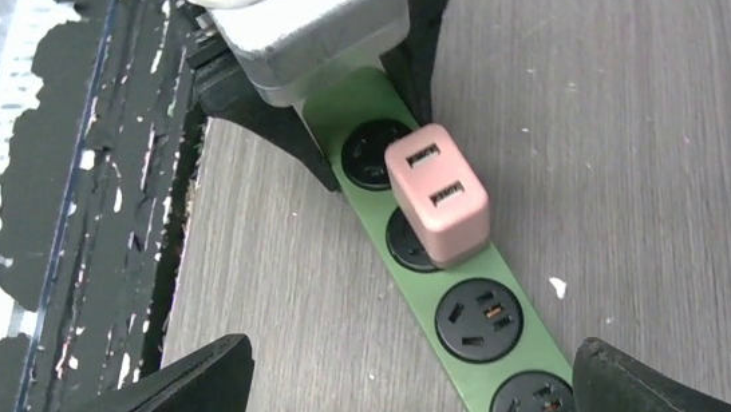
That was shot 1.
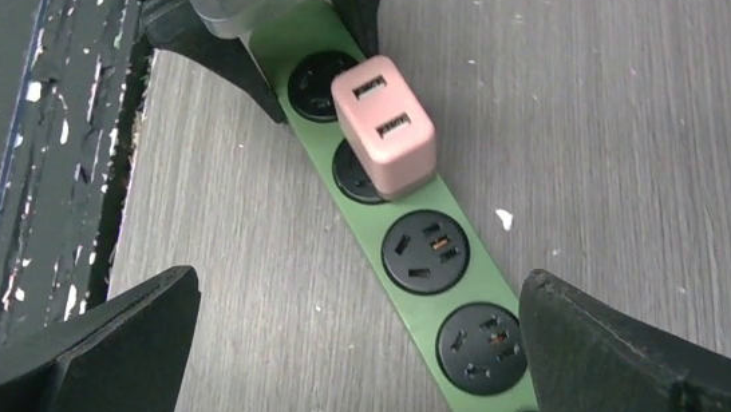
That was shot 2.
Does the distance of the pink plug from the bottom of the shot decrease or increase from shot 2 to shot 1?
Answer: decrease
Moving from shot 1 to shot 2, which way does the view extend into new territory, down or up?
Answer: down
